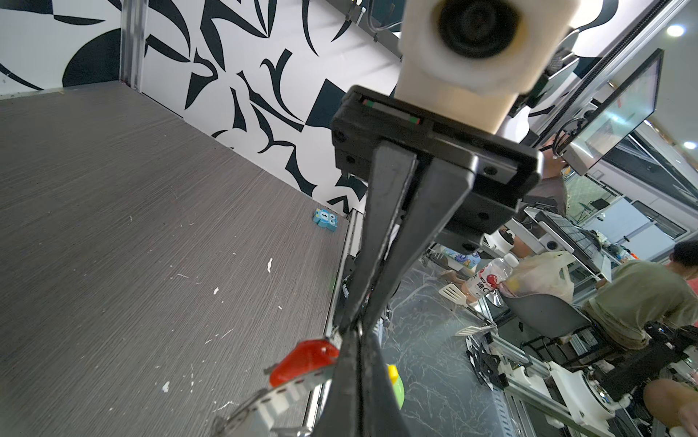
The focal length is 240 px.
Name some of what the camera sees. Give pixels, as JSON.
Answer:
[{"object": "red key", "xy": [302, 361]}]

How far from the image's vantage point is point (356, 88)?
0.414 ft

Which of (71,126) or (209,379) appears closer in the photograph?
(209,379)

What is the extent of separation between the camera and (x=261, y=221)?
584mm

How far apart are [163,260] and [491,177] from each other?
49.6 centimetres

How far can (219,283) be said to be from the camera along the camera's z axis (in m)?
0.43

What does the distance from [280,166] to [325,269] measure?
0.38 metres

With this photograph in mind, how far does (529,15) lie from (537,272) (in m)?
1.58

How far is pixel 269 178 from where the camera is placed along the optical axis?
71.1cm

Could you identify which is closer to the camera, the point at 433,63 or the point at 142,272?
the point at 433,63

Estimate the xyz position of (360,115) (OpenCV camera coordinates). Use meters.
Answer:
(0.001, -0.042, 0.118)

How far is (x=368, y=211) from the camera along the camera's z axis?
0.10 metres

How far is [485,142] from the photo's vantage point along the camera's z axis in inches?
4.46

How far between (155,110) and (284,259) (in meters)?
0.52

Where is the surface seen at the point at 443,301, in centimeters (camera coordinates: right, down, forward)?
(26.5, 26.6, 75.4)

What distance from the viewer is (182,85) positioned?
0.70 m

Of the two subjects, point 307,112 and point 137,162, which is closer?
point 137,162

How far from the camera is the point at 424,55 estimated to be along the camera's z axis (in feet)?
0.21
